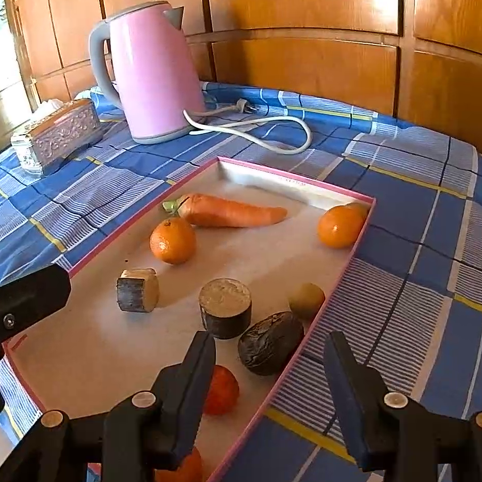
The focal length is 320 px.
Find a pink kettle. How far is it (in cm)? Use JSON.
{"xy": [156, 77], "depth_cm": 41.7}
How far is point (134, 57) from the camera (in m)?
0.389
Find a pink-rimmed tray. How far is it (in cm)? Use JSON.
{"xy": [93, 354], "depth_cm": 20.1}
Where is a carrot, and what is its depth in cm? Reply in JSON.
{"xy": [199, 209], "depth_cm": 28.2}
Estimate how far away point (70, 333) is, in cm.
21.4
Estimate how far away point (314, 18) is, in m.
0.408
